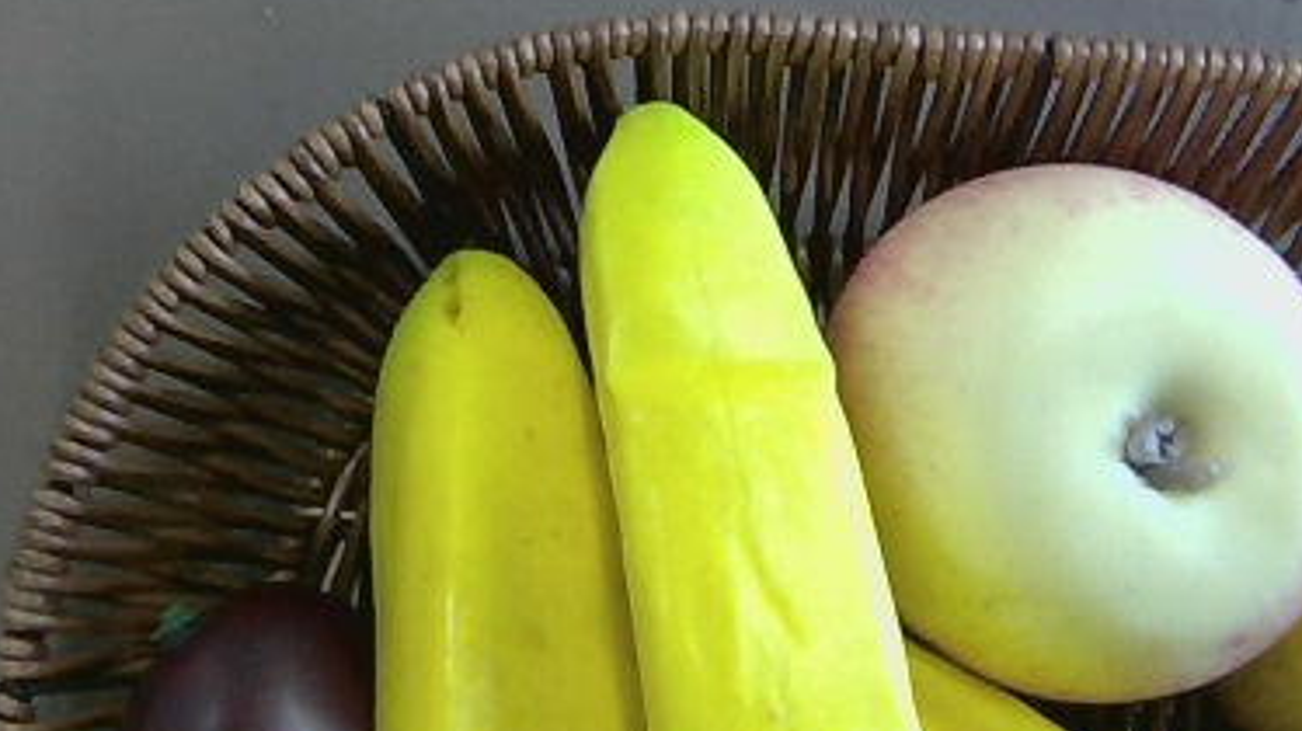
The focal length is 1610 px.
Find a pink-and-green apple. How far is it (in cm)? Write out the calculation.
Pixel: (1098, 391)
Endpoints: (1039, 164), (1178, 689)
Size in pixels = √((1178 − 1039)² + (689 − 164)²) = 543 px
Physical size ≈ 7.8 cm
Depth = focal length × physical size ÷ size in pixels = 1610 × 7.8 ÷ 543 = 23.1 cm
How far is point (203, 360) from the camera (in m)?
0.272
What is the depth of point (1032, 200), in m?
0.238
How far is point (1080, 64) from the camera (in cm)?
25.8
